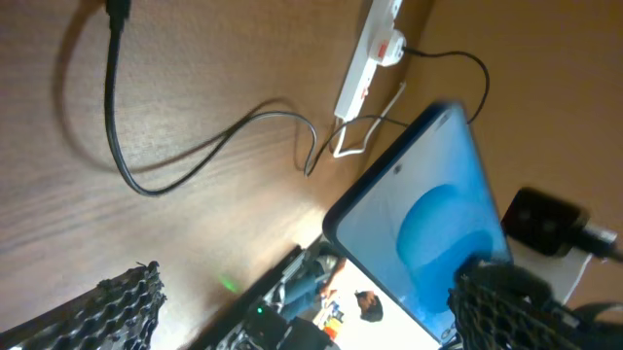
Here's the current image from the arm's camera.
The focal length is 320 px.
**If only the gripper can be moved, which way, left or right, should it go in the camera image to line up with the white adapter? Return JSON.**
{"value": "right"}

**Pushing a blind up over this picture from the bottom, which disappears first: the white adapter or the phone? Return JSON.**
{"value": "the phone"}

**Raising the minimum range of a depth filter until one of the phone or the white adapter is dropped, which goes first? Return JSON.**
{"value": "the phone"}

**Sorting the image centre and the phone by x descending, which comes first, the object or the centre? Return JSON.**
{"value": "the object"}

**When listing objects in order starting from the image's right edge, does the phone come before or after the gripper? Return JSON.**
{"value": "before"}

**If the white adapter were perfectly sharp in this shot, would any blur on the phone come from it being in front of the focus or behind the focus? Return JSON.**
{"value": "in front of the focus"}

